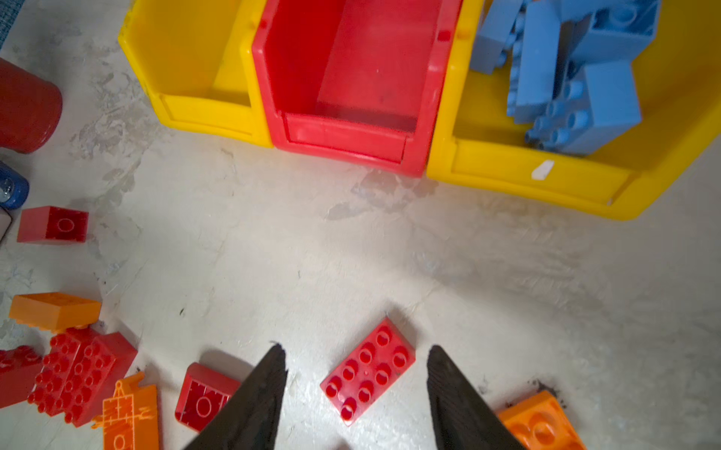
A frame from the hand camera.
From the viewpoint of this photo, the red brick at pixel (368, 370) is 17.8 cm away.
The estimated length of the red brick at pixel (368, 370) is 6.8 cm.
